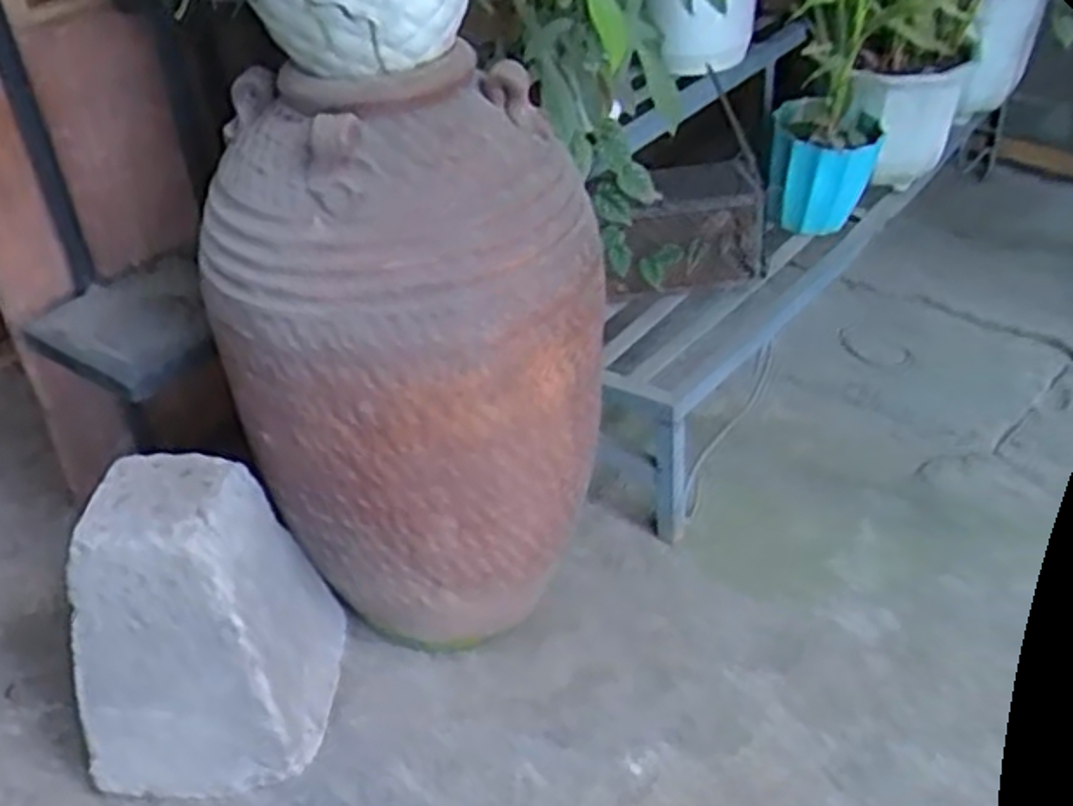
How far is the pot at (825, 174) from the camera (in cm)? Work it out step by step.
Edge pixels: (816, 98), (816, 236)
Actual size ≈ 19.6 cm
Apparent size = 236 - 98 = 138 px
Focal length ≈ 1030 px
Depth = focal length * actual size / apparent size = 1030 * 19.6 / 138 = 146.3 cm
